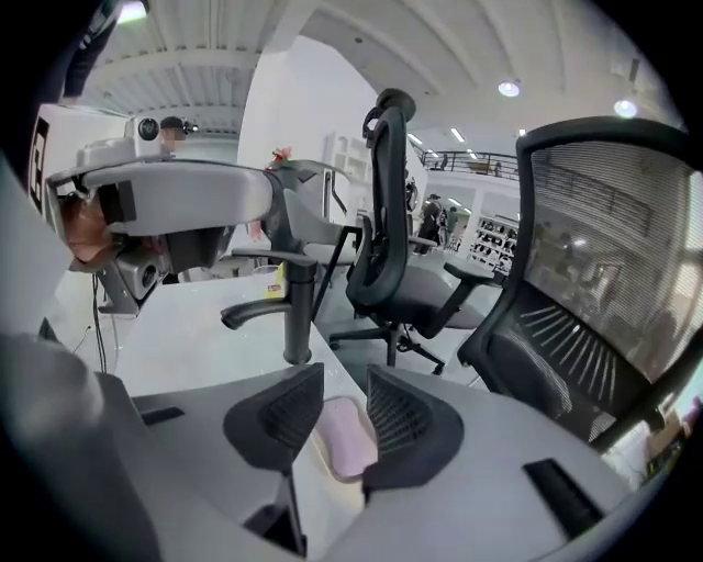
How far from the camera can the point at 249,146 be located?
1060 mm

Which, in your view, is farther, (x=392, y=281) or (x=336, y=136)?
(x=336, y=136)

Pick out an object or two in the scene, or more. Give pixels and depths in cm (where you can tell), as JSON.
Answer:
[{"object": "faucet", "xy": [289, 293], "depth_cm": 20.6}, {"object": "soap", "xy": [345, 436]}]

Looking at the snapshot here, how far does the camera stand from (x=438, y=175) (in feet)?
13.58

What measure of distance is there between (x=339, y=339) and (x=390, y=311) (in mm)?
411

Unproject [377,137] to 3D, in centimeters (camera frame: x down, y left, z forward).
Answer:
(-48.7, -9.8, 44.0)

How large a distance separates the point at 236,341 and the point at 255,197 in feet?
1.16

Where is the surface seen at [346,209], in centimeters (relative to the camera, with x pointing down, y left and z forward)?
(-71.2, 1.1, 148.6)

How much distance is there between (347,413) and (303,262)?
0.20 meters

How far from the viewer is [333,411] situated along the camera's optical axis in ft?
0.61

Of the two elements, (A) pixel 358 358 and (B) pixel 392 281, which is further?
(A) pixel 358 358

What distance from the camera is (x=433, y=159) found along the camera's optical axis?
4.26 meters

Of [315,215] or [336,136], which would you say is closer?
[315,215]

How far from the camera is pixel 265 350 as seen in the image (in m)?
0.29

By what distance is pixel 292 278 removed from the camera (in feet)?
0.64

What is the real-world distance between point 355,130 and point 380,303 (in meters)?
2.86

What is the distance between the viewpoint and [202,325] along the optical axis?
1.059 ft

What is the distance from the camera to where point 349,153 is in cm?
216.7
